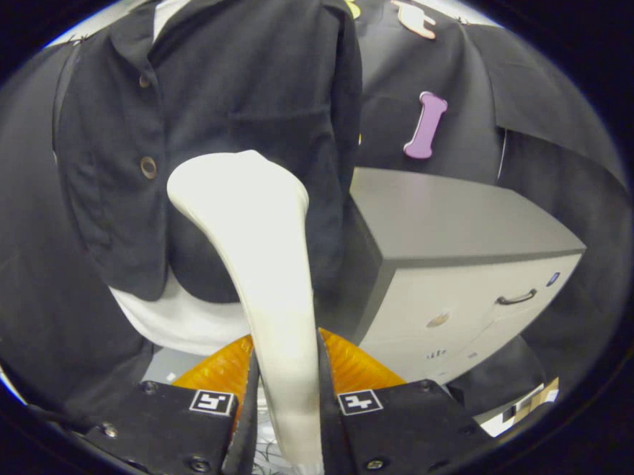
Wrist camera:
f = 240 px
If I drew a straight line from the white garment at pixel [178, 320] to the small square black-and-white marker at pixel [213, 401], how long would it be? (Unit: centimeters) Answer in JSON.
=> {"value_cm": 32.3}
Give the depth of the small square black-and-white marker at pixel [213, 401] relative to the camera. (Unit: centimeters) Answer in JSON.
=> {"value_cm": 5.5}
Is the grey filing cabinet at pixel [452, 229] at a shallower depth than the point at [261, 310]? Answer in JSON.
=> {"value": false}
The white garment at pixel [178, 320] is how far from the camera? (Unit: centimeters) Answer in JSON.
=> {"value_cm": 30.5}
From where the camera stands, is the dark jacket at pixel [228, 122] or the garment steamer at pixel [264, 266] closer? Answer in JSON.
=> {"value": "garment steamer"}
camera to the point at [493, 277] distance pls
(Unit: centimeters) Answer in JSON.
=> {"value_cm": 22.6}
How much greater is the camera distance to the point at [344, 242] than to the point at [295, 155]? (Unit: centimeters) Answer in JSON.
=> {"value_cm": 5.8}
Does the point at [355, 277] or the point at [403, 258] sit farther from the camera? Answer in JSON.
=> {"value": "point at [355, 277]"}
